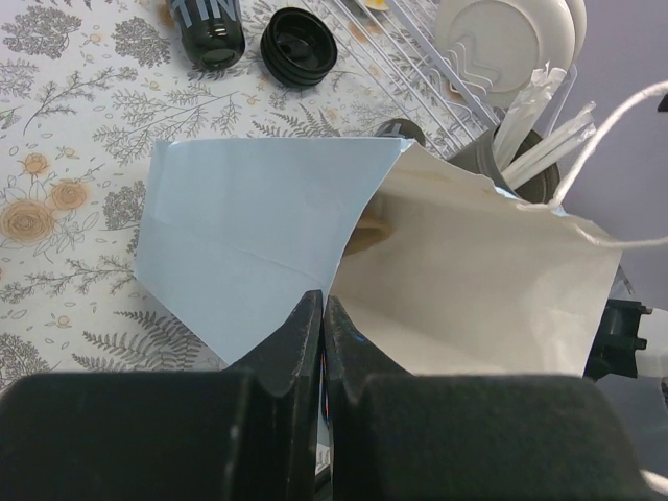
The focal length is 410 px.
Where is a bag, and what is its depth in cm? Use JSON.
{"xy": [487, 282], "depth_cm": 27.3}
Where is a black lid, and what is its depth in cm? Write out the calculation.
Location: (297, 46)
Endpoints: (268, 25), (327, 72)
Size in pixels = sqrt((327 - 268)**2 + (72 - 25)**2) = 75 px
Real size ~ 8.6 cm
Depth = focal length * real size / size in pixels = 410 * 8.6 / 75 = 47.0 cm
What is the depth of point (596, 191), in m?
0.714
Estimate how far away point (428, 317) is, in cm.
28.0
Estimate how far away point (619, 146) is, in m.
0.661
